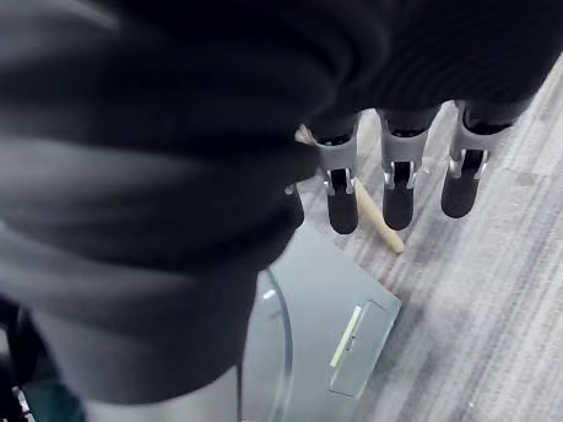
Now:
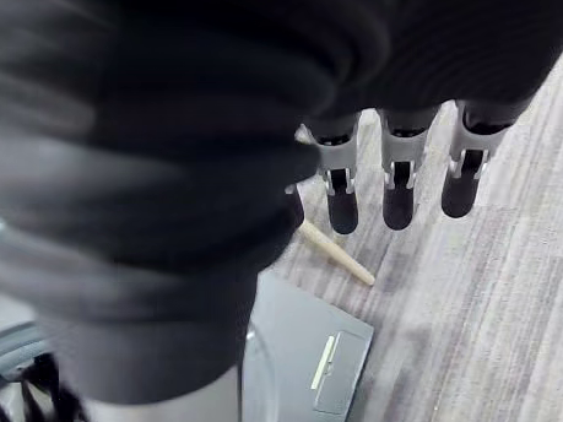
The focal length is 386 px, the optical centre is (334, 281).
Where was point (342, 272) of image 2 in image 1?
[364, 233]
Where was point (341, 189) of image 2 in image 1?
on the gripper
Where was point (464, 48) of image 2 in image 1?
on the gripper
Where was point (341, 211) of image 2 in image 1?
on the gripper
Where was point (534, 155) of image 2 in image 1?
out of view
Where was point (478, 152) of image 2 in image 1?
on the gripper
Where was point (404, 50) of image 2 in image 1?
on the gripper
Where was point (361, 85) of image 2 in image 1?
on the gripper
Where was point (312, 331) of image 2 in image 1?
[340, 298]
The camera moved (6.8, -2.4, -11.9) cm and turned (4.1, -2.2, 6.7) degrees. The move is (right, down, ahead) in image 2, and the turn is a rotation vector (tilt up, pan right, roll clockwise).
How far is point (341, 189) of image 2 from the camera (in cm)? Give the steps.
In image 1: it moves with the camera, so can't triangulate
Depth ≈ 17.4 cm
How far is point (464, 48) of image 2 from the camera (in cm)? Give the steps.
In image 1: it moves with the camera, so can't triangulate
Depth ≈ 7.0 cm
